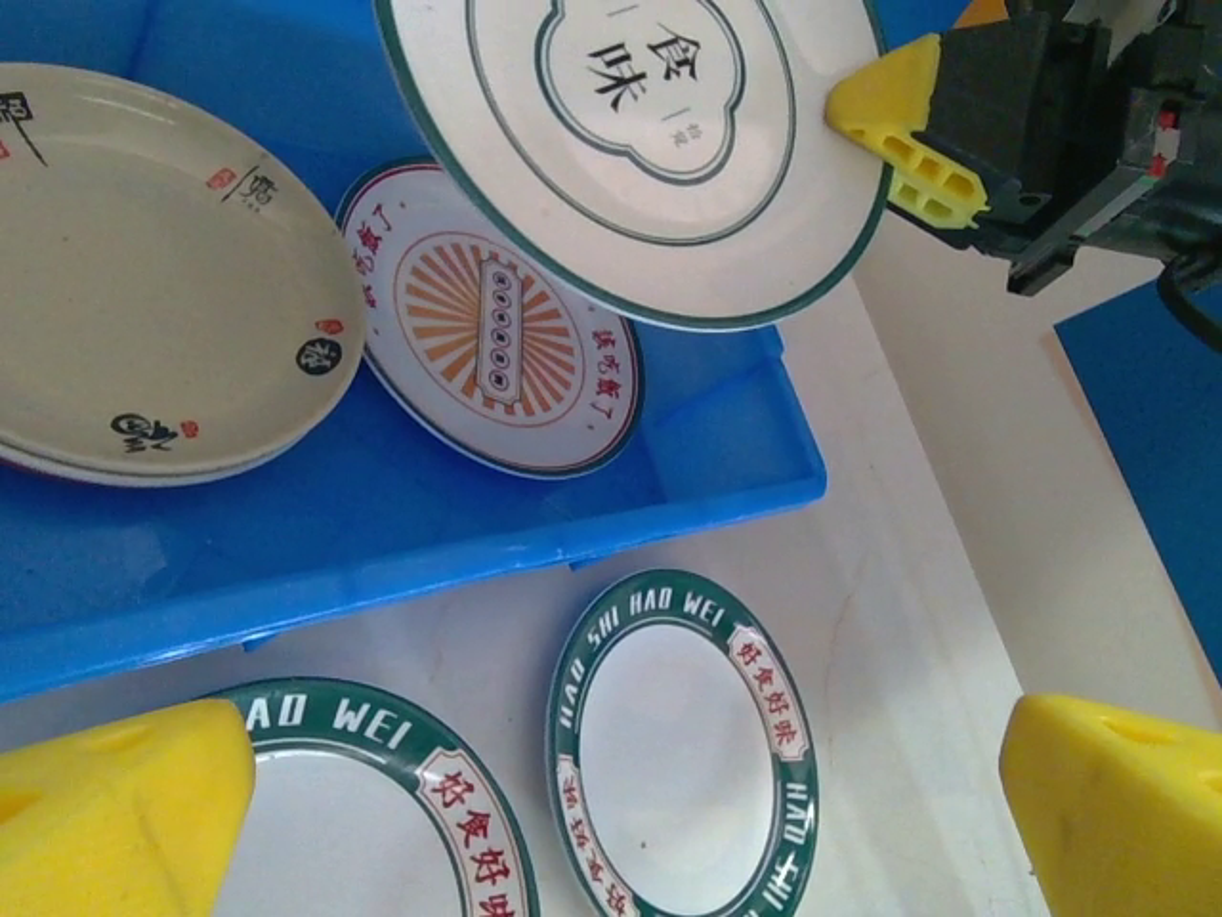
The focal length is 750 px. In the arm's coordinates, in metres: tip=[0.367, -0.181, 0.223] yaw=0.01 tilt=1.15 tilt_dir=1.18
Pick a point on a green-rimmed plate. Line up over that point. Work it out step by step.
Green-rimmed plate: at (680, 753)
Where the gripper would land: (182, 842)
Gap right in the image ≈ 0.214 m
Gap up in the image ≈ 0.049 m
Image right, in the arm's axes = (cos(yaw), sin(yaw)) = (cos(0.01), sin(0.01)) = (1.000, 0.010)
Image up, in the arm's axes = (-sin(yaw), cos(yaw)) = (-0.010, 1.000)
Move = gap right × image right + gap up × image up = 0.214 × (1.000, 0.010) + 0.049 × (-0.010, 1.000) = (0.214, 0.051) m
Target = tip + move = (0.367, -0.181) + (0.214, 0.051) = (0.581, -0.130) m
Length of the move = √(0.214² + 0.051²) = 0.220 m
Lined up already (within 0.02 m)? 0.220 ≥ 0.02, so no
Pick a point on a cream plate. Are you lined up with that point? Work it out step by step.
Cream plate: at (184, 310)
Where the gripper would land: (182, 842)
Gap right in the image ≈ -0.051 m
Gap up in the image ≈ 0.165 m
Image right, in the arm's axes = (cos(yaw), sin(yaw)) = (cos(0.01), sin(0.01)) = (1.000, 0.010)
Image up, in the arm's axes = (-sin(yaw), cos(yaw)) = (-0.010, 1.000)
Move = gap right × image right + gap up × image up = -0.051 × (1.000, 0.010) + 0.165 × (-0.010, 1.000) = (-0.053, 0.164) m
Target = tip + move = (0.367, -0.181) + (-0.053, 0.164) = (0.314, -0.017) m
Length of the move = √((-0.053)² + 0.164²) = 0.172 m
Lined up (within 0.02 m)? 0.172 ≥ 0.02, so no
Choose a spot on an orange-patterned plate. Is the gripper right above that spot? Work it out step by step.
Orange-patterned plate: at (506, 362)
Where the gripper would land: (182, 842)
Gap right in the image ≈ 0.087 m
Gap up in the image ≈ 0.217 m
Image right, in the arm's axes = (cos(yaw), sin(yaw)) = (cos(0.01), sin(0.01)) = (1.000, 0.010)
Image up, in the arm's axes = (-sin(yaw), cos(yaw)) = (-0.010, 1.000)
Move = gap right × image right + gap up × image up = 0.087 × (1.000, 0.010) + 0.217 × (-0.010, 1.000) = (0.085, 0.218) m
Target = tip + move = (0.367, -0.181) + (0.085, 0.218) = (0.452, 0.037) m
Length of the move = √(0.085² + 0.218²) = 0.234 m
Lined up (within 0.02 m)? 0.234 ≥ 0.02, so no
